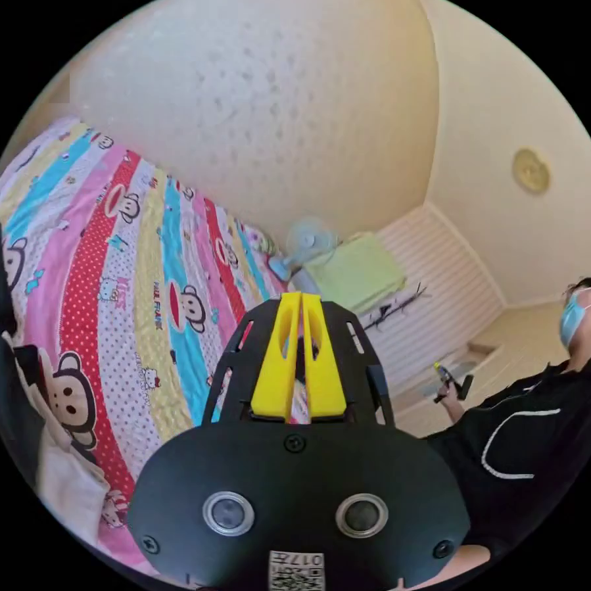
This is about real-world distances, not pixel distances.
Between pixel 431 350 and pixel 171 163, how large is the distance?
124.47 inches

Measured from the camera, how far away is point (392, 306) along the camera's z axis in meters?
2.16

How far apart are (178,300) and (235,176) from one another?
0.99 m

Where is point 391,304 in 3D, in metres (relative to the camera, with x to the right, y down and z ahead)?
(1.219, 0.113, 2.170)

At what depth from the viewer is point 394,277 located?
2144mm

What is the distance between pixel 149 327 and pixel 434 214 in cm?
336.1

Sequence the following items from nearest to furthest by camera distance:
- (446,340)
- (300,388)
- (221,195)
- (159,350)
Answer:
(159,350), (300,388), (221,195), (446,340)

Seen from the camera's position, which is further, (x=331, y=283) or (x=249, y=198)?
(x=331, y=283)

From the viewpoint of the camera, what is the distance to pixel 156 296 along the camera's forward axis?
50.0cm

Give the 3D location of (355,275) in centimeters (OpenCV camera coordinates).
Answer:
(76.3, -26.0, 226.4)

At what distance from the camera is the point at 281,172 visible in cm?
122.5

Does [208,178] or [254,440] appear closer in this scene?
[254,440]

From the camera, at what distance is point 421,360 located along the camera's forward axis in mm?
1985

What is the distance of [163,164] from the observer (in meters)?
0.78

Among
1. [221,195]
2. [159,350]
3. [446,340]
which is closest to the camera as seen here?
[159,350]

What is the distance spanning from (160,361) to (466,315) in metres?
3.02

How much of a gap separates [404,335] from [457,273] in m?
1.18

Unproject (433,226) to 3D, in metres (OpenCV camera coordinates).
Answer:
(2.043, -1.045, 2.191)

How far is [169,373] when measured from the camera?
1.372 ft

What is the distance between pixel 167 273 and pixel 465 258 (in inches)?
126.89

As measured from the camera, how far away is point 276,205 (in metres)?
1.48

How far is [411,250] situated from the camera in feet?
7.53
